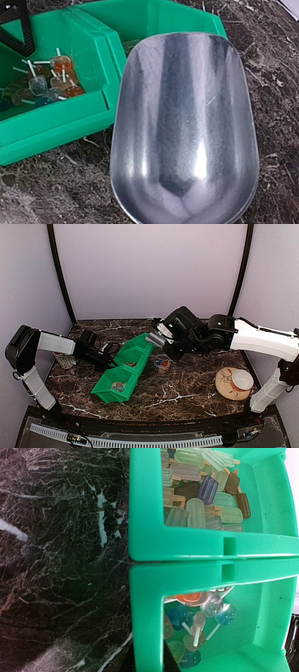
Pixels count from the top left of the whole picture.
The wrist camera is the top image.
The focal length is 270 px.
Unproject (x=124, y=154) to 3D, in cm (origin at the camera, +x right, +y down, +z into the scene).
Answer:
(-1.0, 1.6, 10.6)

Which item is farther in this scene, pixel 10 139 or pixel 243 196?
pixel 10 139

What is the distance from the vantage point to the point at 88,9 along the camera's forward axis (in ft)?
1.037

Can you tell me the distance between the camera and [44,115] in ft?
0.624

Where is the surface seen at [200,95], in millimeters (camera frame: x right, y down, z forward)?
(22, -7, 115)

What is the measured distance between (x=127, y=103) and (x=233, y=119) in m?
0.045

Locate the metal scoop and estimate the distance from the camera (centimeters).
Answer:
[184,136], 10.8 centimeters

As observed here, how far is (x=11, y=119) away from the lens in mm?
180

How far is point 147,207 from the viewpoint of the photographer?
95 millimetres

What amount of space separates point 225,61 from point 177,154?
0.050 m

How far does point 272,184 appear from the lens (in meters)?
0.365

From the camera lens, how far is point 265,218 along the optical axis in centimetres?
34.6

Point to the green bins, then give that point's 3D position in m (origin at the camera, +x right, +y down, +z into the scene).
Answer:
(36,124), at (-0.081, 0.009, 0.187)

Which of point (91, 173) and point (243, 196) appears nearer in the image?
point (243, 196)

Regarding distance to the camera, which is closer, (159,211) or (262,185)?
(159,211)

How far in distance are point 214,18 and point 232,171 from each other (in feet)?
0.672

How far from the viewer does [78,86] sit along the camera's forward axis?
288 mm

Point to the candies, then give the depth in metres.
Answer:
(44, 76), 0.299 metres

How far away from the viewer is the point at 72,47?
28.3cm

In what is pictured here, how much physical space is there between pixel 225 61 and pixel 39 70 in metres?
0.252
